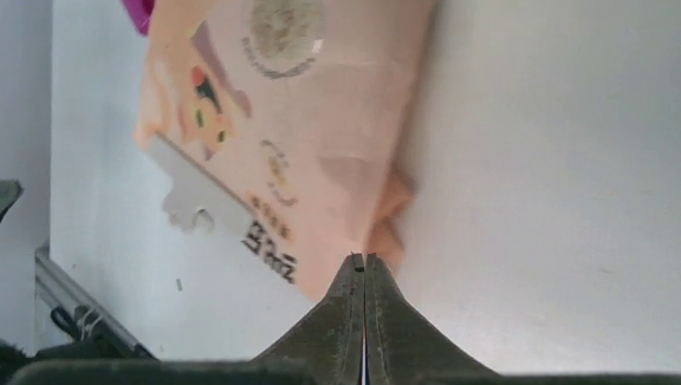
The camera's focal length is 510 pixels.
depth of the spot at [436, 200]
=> It's about 24.4 centimetres away.
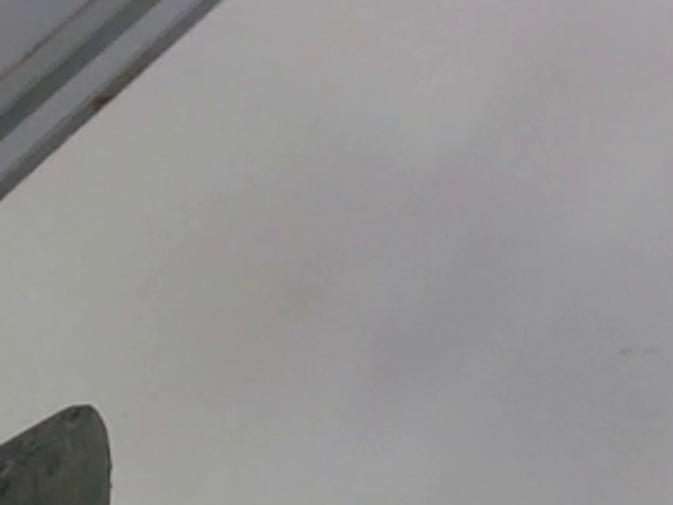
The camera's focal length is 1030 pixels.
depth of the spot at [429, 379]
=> It's about 25.9 centimetres away.
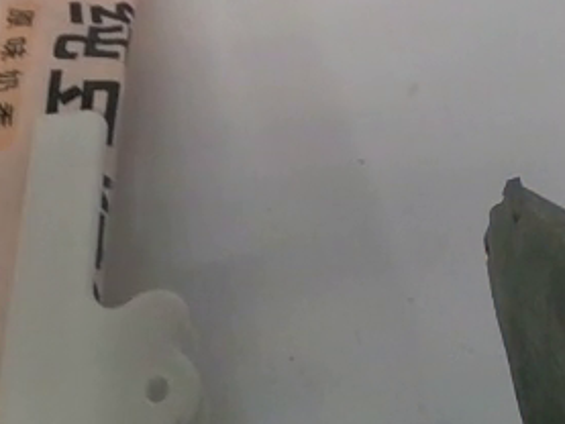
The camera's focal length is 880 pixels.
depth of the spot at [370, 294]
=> It's about 24.0 centimetres away.
